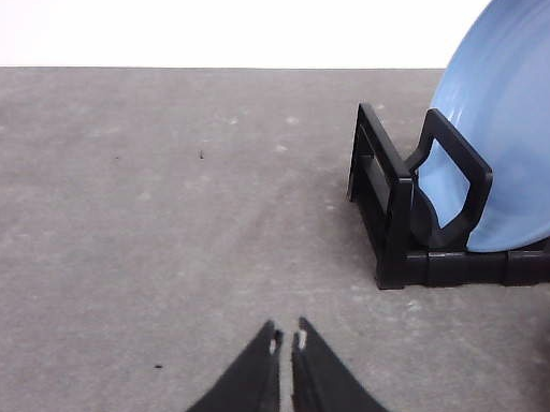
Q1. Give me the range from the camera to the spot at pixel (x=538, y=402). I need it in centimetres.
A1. 24 cm, roughly.

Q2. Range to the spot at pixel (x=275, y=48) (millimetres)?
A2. Close to 697 mm.

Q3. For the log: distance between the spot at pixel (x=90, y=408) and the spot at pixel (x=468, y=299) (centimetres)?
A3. Just about 22 cm.

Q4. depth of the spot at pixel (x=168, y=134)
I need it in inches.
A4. About 20 in from the camera.

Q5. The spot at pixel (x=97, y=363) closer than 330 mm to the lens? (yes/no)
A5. Yes.

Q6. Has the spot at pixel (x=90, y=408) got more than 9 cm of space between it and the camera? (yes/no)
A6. Yes.

